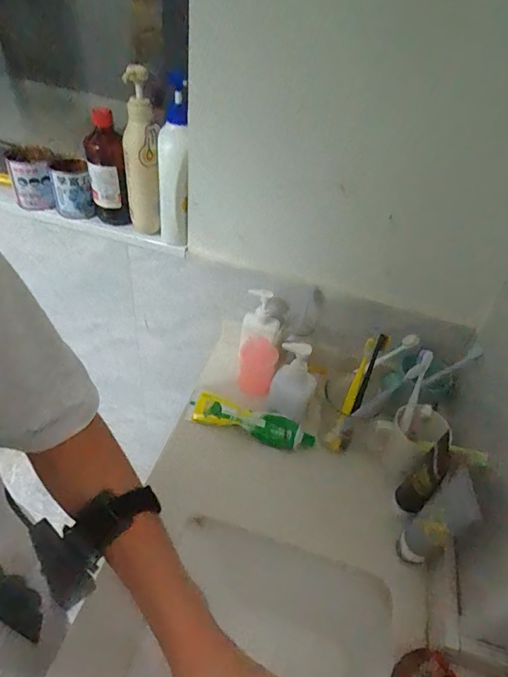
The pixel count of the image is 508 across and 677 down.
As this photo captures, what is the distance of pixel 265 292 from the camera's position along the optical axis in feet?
2.170

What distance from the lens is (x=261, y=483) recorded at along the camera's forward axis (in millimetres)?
590

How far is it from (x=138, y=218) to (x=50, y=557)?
0.527 meters

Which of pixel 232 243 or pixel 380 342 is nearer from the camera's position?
pixel 380 342

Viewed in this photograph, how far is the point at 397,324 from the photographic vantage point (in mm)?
678

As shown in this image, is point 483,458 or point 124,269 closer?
point 483,458

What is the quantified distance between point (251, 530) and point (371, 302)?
39.0cm

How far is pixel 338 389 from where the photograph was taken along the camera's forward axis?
0.639 meters

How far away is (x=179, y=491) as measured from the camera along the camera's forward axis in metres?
0.573

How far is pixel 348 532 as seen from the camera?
0.545m

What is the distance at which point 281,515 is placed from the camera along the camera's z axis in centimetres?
56.0

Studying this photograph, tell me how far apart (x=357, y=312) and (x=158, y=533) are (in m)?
0.477

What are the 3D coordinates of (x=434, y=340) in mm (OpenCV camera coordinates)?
(296, 4, 672)

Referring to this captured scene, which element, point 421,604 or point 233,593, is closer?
point 421,604

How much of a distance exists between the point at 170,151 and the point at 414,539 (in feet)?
2.073

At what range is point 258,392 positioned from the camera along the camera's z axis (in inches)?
28.34

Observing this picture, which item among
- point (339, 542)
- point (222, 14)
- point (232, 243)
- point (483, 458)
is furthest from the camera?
point (232, 243)

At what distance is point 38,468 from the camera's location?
37.4cm

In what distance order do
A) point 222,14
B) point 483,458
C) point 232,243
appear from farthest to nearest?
point 232,243 → point 483,458 → point 222,14

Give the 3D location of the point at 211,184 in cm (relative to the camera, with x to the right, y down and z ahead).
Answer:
(-6.3, -23.1, 61.4)

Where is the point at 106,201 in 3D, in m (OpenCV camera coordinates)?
(-0.244, -0.227, 0.678)

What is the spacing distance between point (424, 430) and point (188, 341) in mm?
476

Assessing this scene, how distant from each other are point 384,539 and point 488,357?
28.7cm
